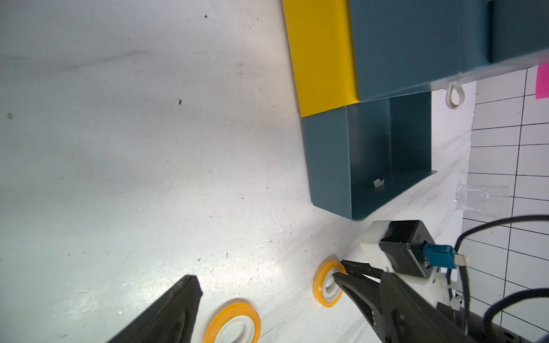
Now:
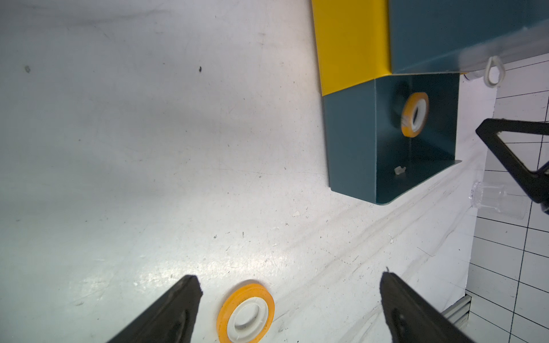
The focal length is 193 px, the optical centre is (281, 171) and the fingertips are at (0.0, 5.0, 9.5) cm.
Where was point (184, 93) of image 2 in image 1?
[164, 125]
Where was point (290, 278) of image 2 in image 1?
[276, 294]
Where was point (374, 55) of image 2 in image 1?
[343, 85]
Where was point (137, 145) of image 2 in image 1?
[118, 178]
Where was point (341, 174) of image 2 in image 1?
[322, 190]
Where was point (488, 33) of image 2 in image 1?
[435, 73]
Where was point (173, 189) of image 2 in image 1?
[156, 216]
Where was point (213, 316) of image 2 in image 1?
[199, 337]
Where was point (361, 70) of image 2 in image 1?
[333, 97]
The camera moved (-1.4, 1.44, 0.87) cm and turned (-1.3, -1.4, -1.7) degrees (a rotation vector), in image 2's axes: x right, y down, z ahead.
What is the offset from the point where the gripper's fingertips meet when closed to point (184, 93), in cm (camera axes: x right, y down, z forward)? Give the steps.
Same point in image 1: (164, 125)
Lens distortion: small
With the camera's turn undone = (164, 125) rotated by (1.3, 1.4, 1.7) degrees = (171, 118)
Parallax in y = 118 - 93 = 25 px
Pixels from centre = 118 - 171 = -53 px
Depth = (focal length · move down - pixels from centre · move ahead) / parallax = (193 · 1.44 - (-53) · 0.87) / 25 = (277.92 - (-46.11)) / 25 = 324.03 / 25 = 13.0 cm
Right of the camera ≈ -6.6 cm
Down from the camera ≈ -4.9 cm
Offset = (right, down, depth) - fingertips = (-6.6, -4.9, 13.0) - (0.0, 5.0, 9.5) = (-6.6, -9.9, 3.5) cm
If I closed now, would that point be between the fingertips? no
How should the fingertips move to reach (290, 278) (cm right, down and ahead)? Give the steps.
Same point in image 1: (276, 294)
Lens distortion: small
With the camera's turn undone = (276, 294) rotated by (1.3, 1.4, 1.7) degrees = (277, 288)
Parallax in x = 277 - 290 = -13 px
Pixels from centre = 277 - 281 = -4 px
Depth = (focal length · move right - pixels from centre · move ahead) / parallax = (193 · (-1.4) - (-4) · 0.87) / (-13) = (-270.2 - (-3.48)) / (-13) = -266.72 / (-13) = 20.5 cm
Right of the camera ≈ 1.0 cm
Down from the camera ≈ 10.7 cm
Offset = (right, down, depth) - fingertips = (1.0, 10.7, 20.5) - (0.0, 5.0, 9.5) = (1.0, 5.7, 11.0) cm
If I closed now, would that point be between the fingertips? no
